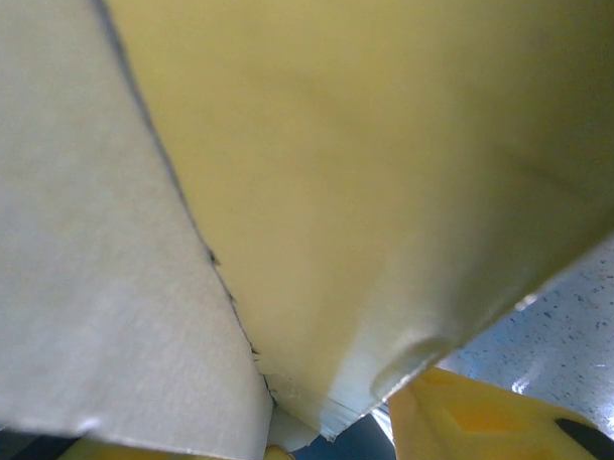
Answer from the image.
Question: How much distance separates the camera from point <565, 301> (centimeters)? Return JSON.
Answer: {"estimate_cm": 19.4}

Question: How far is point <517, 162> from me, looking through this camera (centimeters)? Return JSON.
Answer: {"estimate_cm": 4.1}

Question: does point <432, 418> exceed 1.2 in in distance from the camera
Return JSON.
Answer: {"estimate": true}

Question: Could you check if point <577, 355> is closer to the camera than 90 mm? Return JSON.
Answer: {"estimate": false}

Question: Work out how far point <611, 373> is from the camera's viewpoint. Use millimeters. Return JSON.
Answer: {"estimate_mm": 198}

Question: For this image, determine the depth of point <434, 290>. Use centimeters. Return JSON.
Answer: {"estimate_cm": 5.6}

